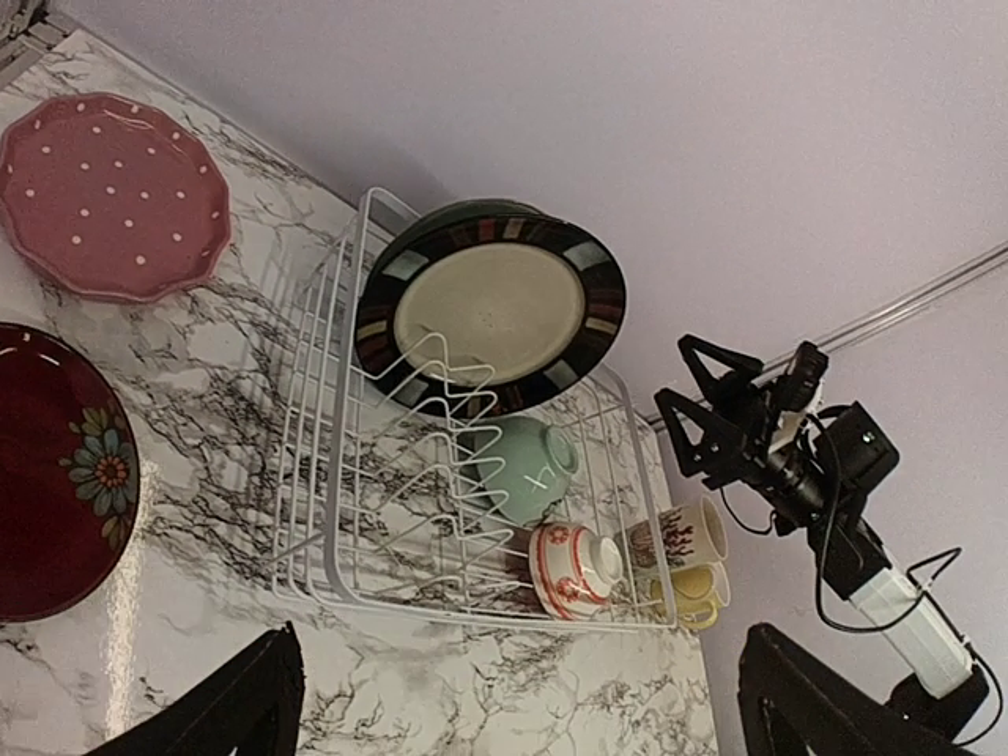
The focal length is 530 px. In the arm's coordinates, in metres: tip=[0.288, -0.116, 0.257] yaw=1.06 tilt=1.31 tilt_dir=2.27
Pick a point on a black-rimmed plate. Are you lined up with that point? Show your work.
Black-rimmed plate: at (523, 292)
Going straight down, the gripper lands at: (152, 674)
Gap right in the picture ≈ 0.138 m
Gap up in the picture ≈ 0.309 m
Picture right, in the arm's axes = (cos(yaw), sin(yaw)) = (cos(1.06), sin(1.06)) = (0.489, 0.872)
Picture up, in the arm's axes = (-sin(yaw), cos(yaw)) = (-0.872, 0.489)
Move = gap right × picture right + gap up × picture up = 0.138 × (0.489, 0.872) + 0.309 × (-0.872, 0.489) = (-0.202, 0.271) m
Target = tip + move = (0.288, -0.116) + (-0.202, 0.271) = (0.086, 0.155) m
Length of the move = √((-0.202)² + 0.271²) = 0.338 m
Lined up (within 0.02 m)? 0.338 ≥ 0.02, so no
